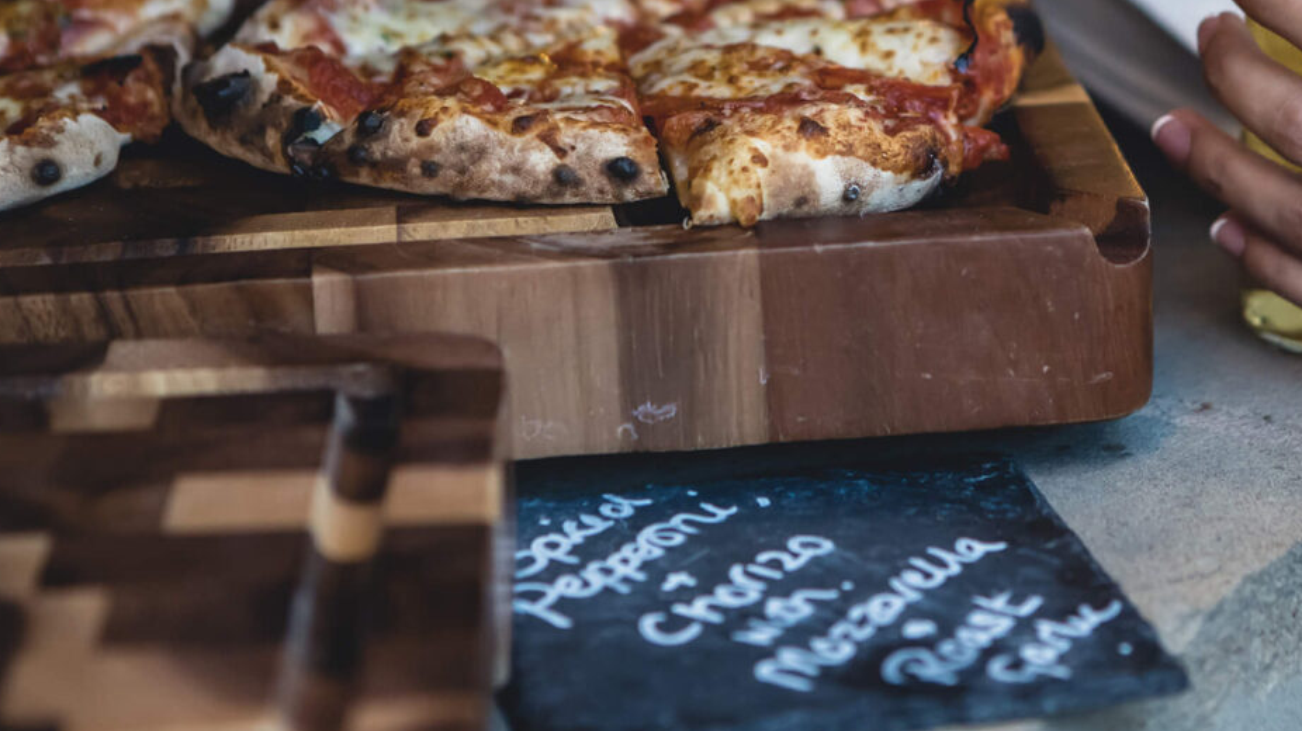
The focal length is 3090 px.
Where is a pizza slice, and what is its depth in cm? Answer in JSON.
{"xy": [440, 78], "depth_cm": 71.4}
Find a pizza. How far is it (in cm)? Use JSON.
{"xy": [644, 66], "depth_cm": 73.7}
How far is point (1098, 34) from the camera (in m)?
0.867
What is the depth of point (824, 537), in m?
0.659
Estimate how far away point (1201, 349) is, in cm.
75.4
